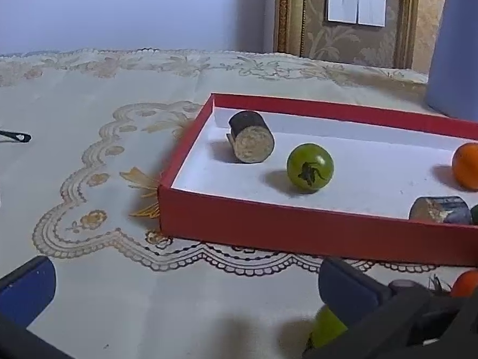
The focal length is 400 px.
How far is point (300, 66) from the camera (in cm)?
65.3
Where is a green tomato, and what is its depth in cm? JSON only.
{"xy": [311, 165], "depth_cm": 26.7}
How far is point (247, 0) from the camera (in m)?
0.970
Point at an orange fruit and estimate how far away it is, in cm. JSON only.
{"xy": [474, 163], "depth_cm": 27.2}
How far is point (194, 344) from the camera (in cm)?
16.7
